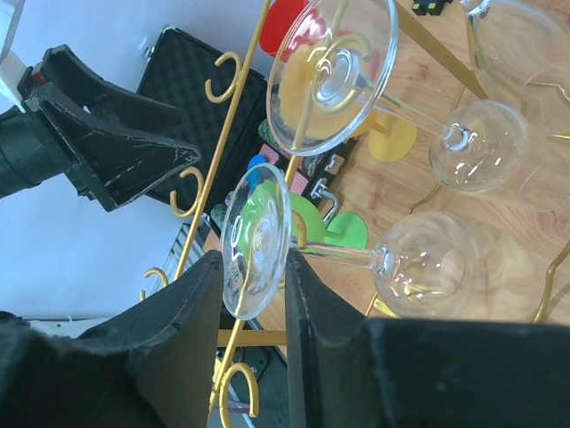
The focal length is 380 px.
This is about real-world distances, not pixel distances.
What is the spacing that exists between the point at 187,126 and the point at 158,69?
107 millimetres

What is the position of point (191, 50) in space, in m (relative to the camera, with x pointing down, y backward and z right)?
(-0.280, -0.643, -0.160)

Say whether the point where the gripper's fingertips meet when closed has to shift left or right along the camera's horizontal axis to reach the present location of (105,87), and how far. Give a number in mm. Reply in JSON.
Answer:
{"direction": "left", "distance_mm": 144}

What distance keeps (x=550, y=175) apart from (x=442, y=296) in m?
0.16

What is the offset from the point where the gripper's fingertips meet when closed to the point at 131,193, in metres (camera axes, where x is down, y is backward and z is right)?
(-0.033, -0.151, -0.109)

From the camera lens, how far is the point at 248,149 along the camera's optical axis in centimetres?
71.9

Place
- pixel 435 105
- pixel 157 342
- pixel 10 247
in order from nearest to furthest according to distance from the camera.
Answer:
pixel 157 342
pixel 435 105
pixel 10 247

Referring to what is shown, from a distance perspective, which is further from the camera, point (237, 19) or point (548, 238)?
point (237, 19)

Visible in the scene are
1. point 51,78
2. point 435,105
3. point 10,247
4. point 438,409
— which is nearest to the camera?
point 438,409

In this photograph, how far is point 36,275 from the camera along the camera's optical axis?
751 mm

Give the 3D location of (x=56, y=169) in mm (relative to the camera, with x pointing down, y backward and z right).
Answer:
(-34, -288, -179)

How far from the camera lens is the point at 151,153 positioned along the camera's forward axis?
0.962 ft

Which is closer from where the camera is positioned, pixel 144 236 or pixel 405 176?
pixel 405 176

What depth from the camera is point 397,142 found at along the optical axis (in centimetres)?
52.9

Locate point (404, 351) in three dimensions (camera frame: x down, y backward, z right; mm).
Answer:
(12, -33, 10)

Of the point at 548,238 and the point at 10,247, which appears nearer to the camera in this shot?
the point at 548,238

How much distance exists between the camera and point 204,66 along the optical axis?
25.99 inches

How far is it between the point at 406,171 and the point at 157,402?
19.38 inches

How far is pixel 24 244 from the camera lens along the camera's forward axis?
708mm

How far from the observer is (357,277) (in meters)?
0.54

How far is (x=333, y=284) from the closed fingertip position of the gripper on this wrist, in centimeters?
43.2

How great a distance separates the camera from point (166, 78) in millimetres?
654

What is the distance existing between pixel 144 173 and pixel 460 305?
35.1 cm

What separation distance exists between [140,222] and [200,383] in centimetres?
78.1

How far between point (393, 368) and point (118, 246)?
0.88m

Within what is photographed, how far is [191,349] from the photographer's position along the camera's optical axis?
0.09m

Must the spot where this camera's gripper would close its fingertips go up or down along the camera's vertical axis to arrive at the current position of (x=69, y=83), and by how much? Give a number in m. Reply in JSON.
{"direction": "up", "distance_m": 0.127}
